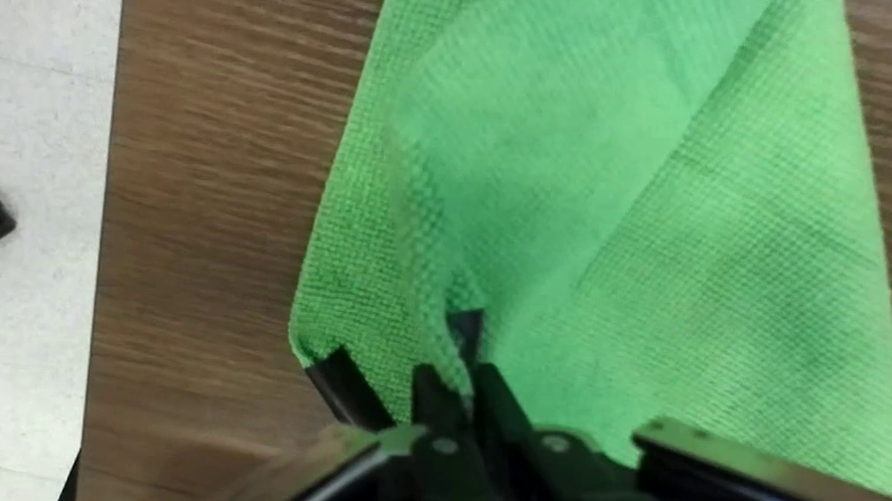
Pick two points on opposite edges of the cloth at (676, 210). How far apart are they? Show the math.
Actual size ≈ 14.0 cm
Edge pixels: (333, 165), (881, 238)
Size in the image = √((881 - 333)² + (238 - 165)²) = 553 px
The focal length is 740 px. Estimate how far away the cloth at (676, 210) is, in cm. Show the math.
Distance from the camera = focal length × actual size / size in the image = 740 × 14.0 / 553 = 18.7 cm
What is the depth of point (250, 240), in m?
0.216
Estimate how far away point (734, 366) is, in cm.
20.7
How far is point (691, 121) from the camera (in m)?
0.183
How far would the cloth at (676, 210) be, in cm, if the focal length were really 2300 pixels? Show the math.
Distance from the camera = focal length × actual size / size in the image = 2300 × 14.0 / 553 = 58.2 cm
